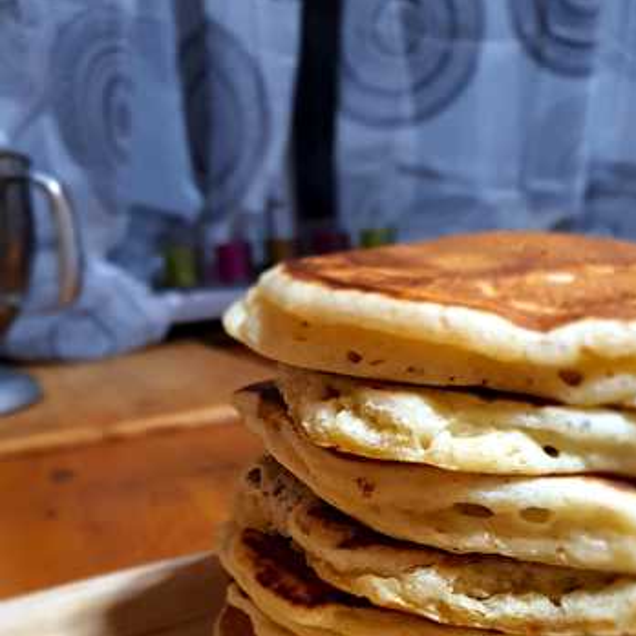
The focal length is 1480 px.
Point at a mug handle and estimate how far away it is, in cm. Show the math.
Pixel: (63, 234)
Edge pixels: (42, 172), (75, 296)
Span in pixels = √((75 - 42)² + (296 - 172)²) = 128 px
Real span ≈ 8.5 cm
Distance from the camera = focal length × real span / span in pixels = 1480 × 8.5 / 128 = 98.3 cm
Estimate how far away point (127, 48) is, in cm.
101.4
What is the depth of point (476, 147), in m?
1.180
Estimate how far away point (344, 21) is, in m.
1.084
